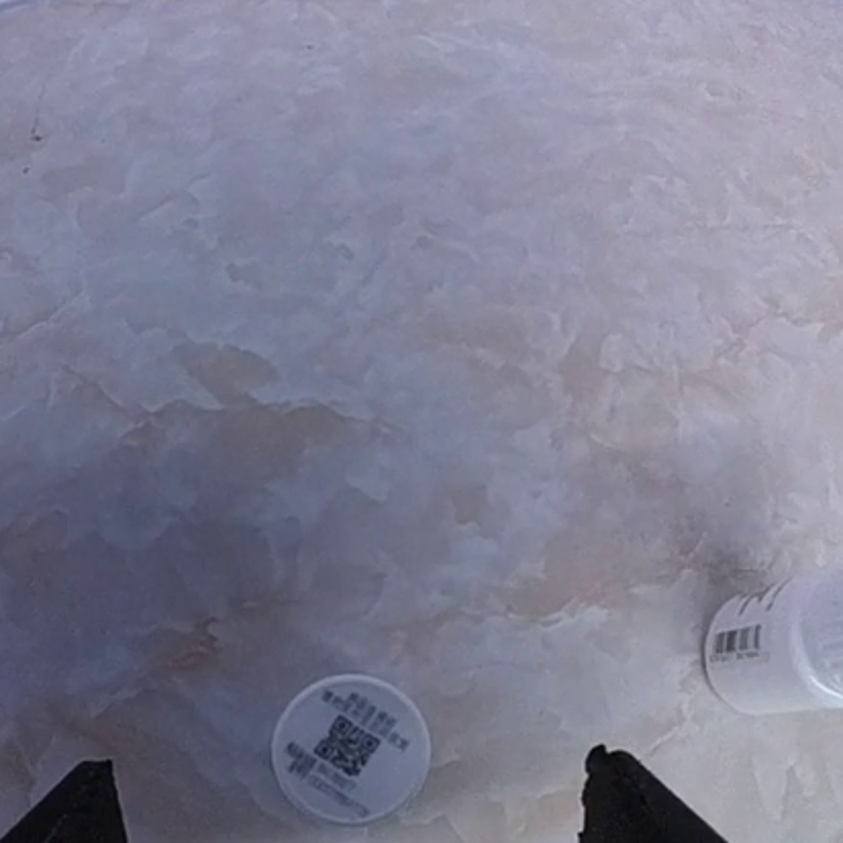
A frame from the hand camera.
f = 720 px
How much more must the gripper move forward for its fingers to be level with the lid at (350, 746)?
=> 0.6 inches
